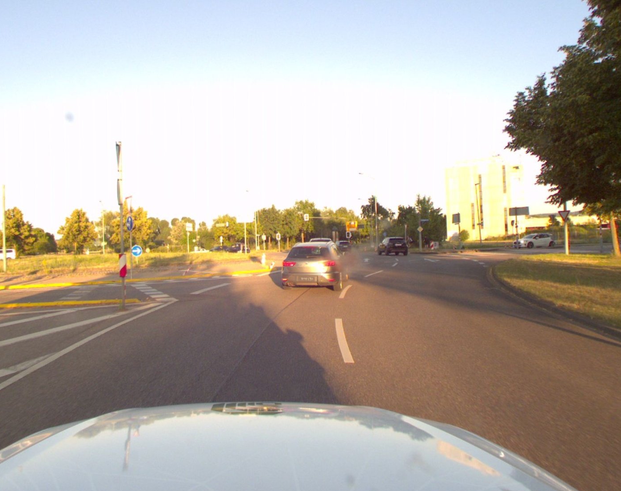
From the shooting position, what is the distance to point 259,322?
312 inches

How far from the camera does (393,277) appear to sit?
1709 centimetres

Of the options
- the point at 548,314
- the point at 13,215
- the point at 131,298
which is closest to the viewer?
the point at 548,314

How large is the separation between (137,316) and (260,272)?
10658mm

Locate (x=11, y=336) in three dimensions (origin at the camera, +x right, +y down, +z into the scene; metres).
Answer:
(-4.83, 1.46, 6.25)

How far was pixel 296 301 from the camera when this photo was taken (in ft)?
34.8

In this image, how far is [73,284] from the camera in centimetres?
1387

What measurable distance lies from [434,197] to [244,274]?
5006 centimetres

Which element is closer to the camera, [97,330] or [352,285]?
[97,330]

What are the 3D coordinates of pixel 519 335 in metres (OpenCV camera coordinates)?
(3.13, 1.37, 7.36)

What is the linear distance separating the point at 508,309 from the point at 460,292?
293 centimetres

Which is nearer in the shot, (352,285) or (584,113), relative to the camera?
(584,113)

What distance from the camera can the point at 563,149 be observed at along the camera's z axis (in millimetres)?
11934

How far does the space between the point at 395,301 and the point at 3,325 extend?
8.43 m

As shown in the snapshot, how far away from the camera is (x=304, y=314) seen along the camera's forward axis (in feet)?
28.9

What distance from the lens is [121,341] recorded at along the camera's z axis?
6.13 meters

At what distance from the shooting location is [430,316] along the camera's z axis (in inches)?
348

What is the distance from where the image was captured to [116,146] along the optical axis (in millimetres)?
8734

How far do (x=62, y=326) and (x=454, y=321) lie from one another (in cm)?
701

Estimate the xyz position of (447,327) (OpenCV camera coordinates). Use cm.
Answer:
(220, 136, 776)

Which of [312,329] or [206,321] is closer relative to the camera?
[312,329]

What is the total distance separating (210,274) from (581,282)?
12.4 metres

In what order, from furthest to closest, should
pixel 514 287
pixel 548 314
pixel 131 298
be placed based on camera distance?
pixel 514 287, pixel 131 298, pixel 548 314
